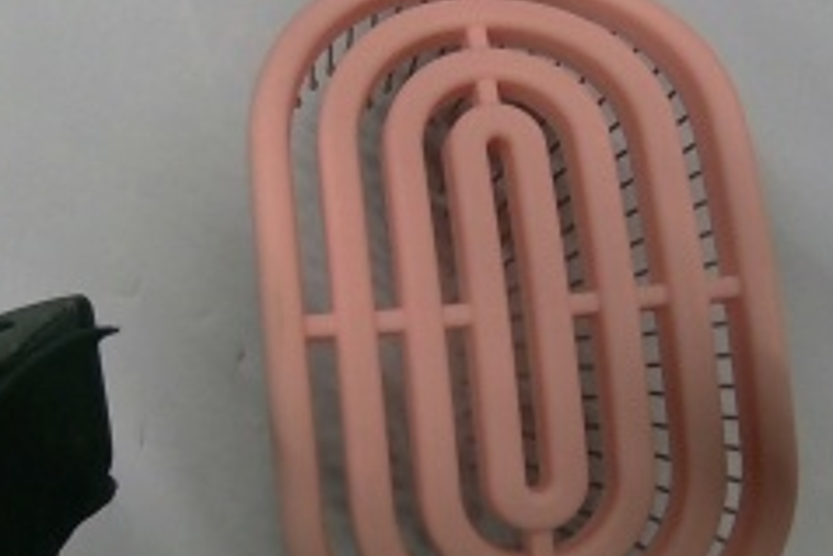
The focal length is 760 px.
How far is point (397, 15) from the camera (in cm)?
11.6
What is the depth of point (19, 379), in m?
0.07
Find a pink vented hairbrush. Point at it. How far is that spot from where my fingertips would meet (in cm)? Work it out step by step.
Where the fingertips would meet: pixel (475, 344), depth ≈ 11.2 cm
Pink vented hairbrush: pixel (526, 361), depth ≈ 11.3 cm
Forward = object depth − fingertip depth = 11.3 − 11.2 = 0.1 cm
Right of the fingertips ≈ 0.8 cm
Down from the fingertips ≈ 0.3 cm
Total distance = √(forward² + right² + down²) = √(0.1² + 0.8² + 0.3²) = 0.9 cm
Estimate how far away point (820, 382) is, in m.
0.15
